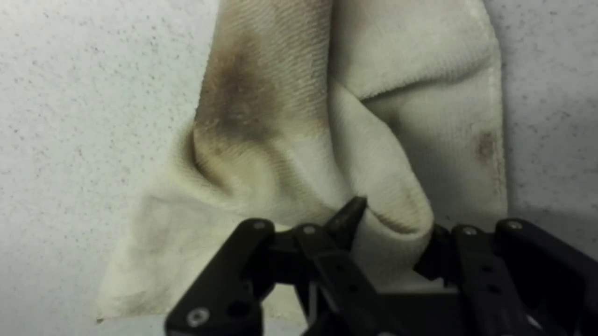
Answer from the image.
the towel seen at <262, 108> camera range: 153mm
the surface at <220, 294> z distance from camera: 92mm
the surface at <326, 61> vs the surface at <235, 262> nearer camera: the surface at <235, 262>
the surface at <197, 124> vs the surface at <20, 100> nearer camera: the surface at <197, 124>
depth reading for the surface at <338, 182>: 159mm
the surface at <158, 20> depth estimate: 175mm
